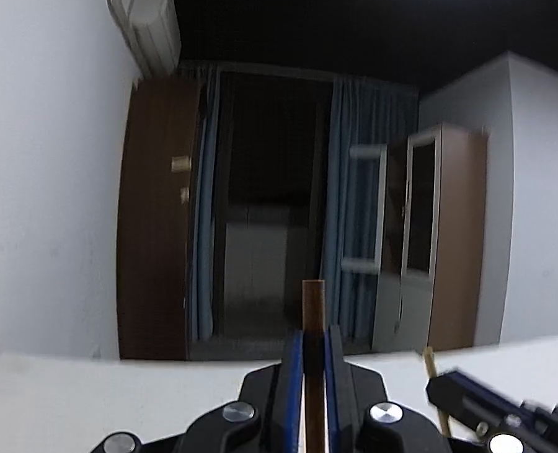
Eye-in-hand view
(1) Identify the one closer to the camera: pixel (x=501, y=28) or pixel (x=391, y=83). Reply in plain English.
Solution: For pixel (x=501, y=28) versus pixel (x=391, y=83), closer to the camera is pixel (x=501, y=28).
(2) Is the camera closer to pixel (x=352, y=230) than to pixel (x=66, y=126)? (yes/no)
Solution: no
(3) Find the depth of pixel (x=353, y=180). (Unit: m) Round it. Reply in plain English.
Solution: Seen from the camera, pixel (x=353, y=180) lies at a depth of 3.3 m.
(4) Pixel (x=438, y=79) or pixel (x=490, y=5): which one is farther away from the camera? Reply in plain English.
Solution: In this photo, of pixel (x=438, y=79) and pixel (x=490, y=5), the more distant one is pixel (x=438, y=79).
